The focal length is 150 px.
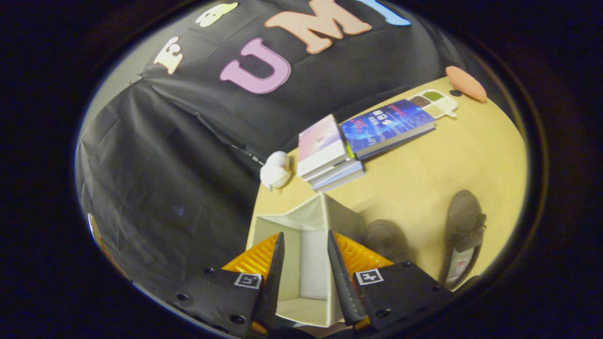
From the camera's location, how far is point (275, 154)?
2.102 ft

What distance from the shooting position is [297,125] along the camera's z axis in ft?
2.474

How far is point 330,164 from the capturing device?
1.268ft

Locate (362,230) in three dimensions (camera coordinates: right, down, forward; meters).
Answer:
(0.121, 0.134, 0.293)

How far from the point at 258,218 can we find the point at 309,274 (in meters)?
0.206

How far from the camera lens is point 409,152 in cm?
32.6

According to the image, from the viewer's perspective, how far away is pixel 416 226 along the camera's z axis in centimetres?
22.3

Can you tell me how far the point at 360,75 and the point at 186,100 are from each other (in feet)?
3.061

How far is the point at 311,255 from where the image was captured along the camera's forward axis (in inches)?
13.41

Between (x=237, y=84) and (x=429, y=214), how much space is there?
2.885 ft

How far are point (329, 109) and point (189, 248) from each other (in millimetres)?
1016

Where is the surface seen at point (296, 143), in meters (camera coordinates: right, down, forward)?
(-0.048, -0.205, 0.839)

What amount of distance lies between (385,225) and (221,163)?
0.856m

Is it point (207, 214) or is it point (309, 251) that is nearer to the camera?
point (309, 251)

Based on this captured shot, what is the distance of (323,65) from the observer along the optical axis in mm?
470

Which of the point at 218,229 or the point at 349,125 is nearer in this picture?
the point at 349,125

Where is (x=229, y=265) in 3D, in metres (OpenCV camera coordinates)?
(-0.050, 0.069, 0.077)

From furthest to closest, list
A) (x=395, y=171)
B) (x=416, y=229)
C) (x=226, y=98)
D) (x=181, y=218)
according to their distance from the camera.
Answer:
(x=226, y=98) > (x=181, y=218) > (x=395, y=171) > (x=416, y=229)

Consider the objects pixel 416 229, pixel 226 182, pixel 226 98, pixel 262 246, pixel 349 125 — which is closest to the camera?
pixel 262 246

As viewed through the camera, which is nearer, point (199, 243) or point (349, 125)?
point (349, 125)

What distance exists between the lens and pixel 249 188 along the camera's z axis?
887 mm

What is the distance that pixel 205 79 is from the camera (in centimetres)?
50.8

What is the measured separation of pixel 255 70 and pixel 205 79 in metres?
0.295
